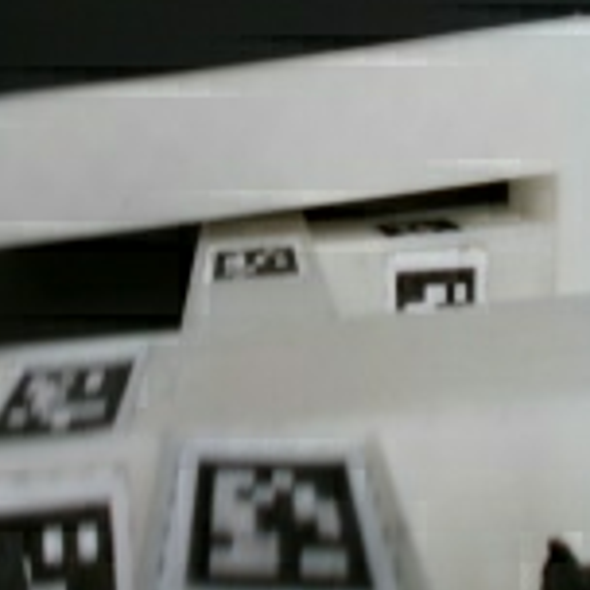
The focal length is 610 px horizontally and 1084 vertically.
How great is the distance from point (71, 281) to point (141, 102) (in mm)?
50

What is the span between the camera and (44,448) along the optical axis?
8.7 cm

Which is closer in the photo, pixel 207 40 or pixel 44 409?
pixel 44 409

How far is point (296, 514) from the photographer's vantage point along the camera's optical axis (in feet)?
0.244

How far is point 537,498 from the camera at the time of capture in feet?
0.300

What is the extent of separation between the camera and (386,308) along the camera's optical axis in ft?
0.526

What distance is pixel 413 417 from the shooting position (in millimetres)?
88

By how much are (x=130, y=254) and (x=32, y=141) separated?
3.9 centimetres

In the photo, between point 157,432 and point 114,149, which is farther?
point 114,149

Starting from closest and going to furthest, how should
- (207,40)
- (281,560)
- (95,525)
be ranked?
(281,560) → (95,525) → (207,40)

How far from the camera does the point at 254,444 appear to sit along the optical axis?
0.281 feet

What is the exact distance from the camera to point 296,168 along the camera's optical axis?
0.155m

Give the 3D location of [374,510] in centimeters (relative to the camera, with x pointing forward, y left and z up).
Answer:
(7.5, -1.0, -1.5)

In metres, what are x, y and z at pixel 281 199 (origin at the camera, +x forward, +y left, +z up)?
(0.156, 0.003, 0.014)

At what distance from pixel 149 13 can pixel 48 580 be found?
110mm

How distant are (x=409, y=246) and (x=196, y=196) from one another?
0.180 feet

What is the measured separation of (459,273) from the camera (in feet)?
0.526

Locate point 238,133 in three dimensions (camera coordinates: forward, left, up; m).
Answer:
(0.153, 0.014, 0.023)

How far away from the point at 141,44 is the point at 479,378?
0.118 m

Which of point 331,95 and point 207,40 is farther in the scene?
point 207,40

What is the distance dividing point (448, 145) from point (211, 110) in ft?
0.195

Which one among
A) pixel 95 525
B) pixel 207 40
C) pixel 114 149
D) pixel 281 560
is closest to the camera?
pixel 281 560

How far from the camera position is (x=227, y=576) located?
0.216 ft
